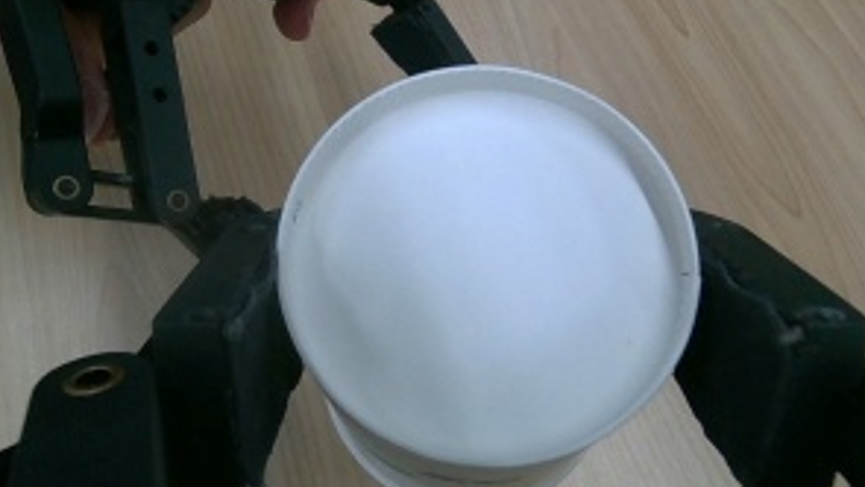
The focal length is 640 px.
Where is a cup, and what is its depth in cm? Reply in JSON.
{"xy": [491, 265], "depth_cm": 8.1}
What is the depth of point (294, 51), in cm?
30.5
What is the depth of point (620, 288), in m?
0.080
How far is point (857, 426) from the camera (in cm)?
7.0
